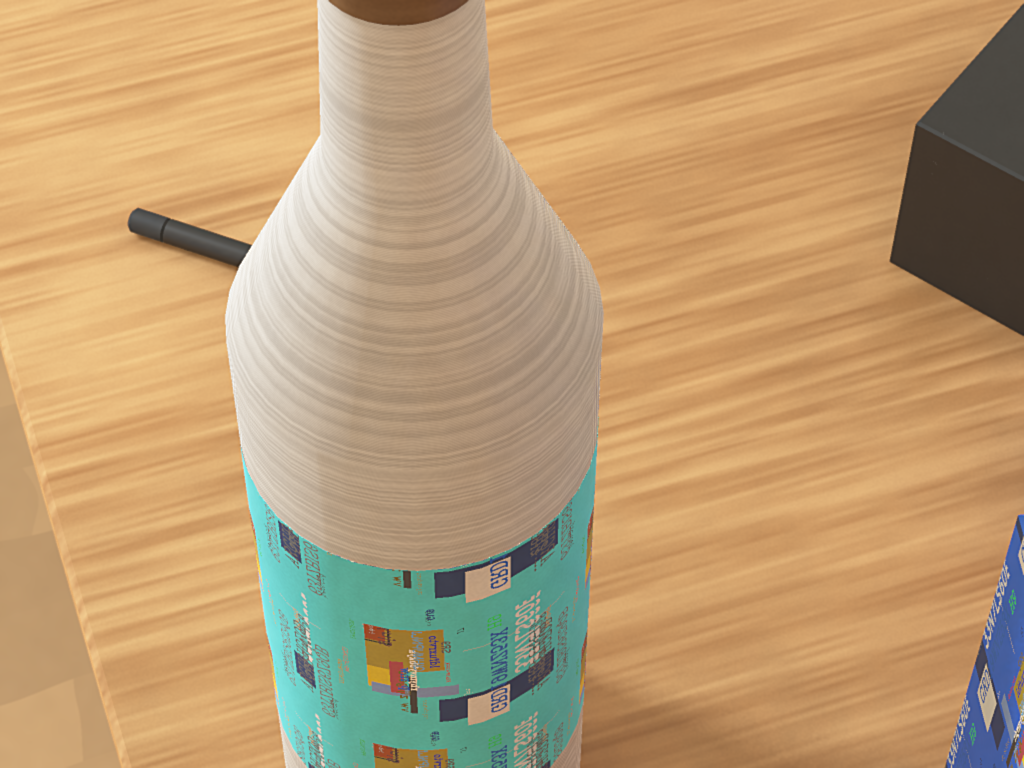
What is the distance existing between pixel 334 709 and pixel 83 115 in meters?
0.28

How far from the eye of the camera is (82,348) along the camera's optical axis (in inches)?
29.57

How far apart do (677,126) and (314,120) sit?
11.2 cm

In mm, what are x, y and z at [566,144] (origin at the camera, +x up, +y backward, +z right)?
(73, -798, 17)

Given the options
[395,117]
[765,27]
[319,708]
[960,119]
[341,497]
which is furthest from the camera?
[765,27]

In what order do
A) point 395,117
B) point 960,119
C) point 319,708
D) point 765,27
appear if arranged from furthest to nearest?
1. point 765,27
2. point 960,119
3. point 319,708
4. point 395,117

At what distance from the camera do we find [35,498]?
1848 millimetres

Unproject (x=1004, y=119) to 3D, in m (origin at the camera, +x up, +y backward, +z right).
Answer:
(0.073, -0.721, 0.136)

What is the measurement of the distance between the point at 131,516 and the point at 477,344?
251 millimetres

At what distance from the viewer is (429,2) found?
1.419ft

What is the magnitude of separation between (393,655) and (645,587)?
0.520ft

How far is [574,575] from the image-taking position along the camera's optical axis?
0.57 m

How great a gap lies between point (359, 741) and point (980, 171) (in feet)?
0.81

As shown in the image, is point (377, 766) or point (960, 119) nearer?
point (377, 766)

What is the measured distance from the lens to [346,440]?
0.50 meters

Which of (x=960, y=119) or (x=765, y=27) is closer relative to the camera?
(x=960, y=119)

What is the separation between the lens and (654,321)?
758 mm

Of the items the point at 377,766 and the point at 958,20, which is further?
the point at 958,20

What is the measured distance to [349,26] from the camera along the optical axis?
0.44 meters

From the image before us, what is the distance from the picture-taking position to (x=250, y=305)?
1.669ft

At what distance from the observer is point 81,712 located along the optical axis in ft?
5.73

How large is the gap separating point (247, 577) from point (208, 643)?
0.02 meters

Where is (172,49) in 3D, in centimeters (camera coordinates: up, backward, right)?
(10.5, -82.1, -10.7)
